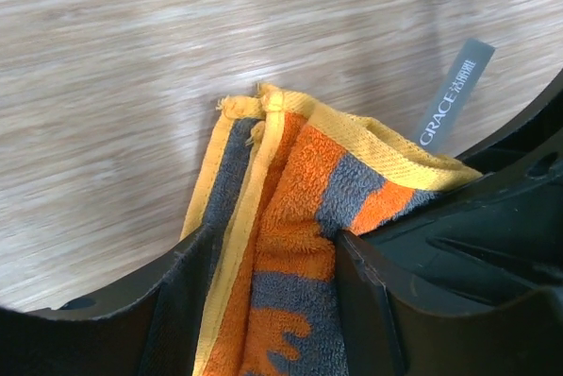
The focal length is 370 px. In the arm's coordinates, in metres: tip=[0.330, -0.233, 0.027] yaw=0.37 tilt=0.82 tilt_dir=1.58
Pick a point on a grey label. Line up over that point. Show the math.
Grey label: pixel (467, 68)
Where the gripper would land: (274, 236)
Gap right in the picture ~ 0.071 m
Gap up in the picture ~ 0.067 m
Picture right, in the arm's axes = (cos(yaw), sin(yaw)) = (cos(0.37), sin(0.37)) = (0.932, 0.362)
Picture up, in the arm's axes = (-sin(yaw), cos(yaw)) = (-0.362, 0.932)
Move = gap right * picture right + gap up * picture up = 0.071 * (0.932, 0.362) + 0.067 * (-0.362, 0.932) = (0.042, 0.088) m
Goal = tip + move = (0.330, -0.233) + (0.042, 0.088) = (0.372, -0.145) m
Distance to move = sqrt(0.042**2 + 0.088**2) = 0.098 m
Lined up to begin with (within 0.02 m)? 0.098 >= 0.02, so no
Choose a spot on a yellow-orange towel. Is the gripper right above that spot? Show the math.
Yellow-orange towel: pixel (297, 170)
Where the gripper would land: (274, 236)
Gap right in the picture ~ 0.003 m
Gap up in the picture ~ 0.028 m
Picture right, in the arm's axes = (cos(yaw), sin(yaw)) = (cos(0.37), sin(0.37)) = (0.932, 0.362)
Picture up, in the arm's axes = (-sin(yaw), cos(yaw)) = (-0.362, 0.932)
Move = gap right * picture right + gap up * picture up = 0.003 * (0.932, 0.362) + 0.028 * (-0.362, 0.932) = (-0.007, 0.027) m
Goal = tip + move = (0.330, -0.233) + (-0.007, 0.027) = (0.323, -0.206) m
Distance to move = sqrt((-0.007)**2 + 0.027**2) = 0.028 m
Lined up (within 0.02 m)? 0.028 >= 0.02, so no
